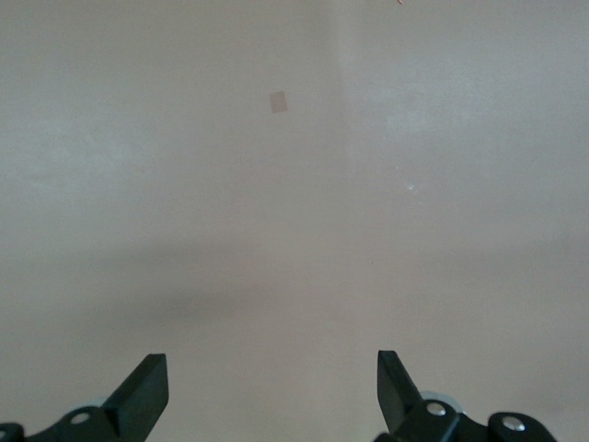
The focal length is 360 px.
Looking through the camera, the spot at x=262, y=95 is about 54.0 cm away.
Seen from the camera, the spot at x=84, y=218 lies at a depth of 56.5 cm.
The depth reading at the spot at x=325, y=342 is 60.4 cm.
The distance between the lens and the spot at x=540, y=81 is 54.3 cm.
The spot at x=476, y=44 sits 53.4 cm from the camera.
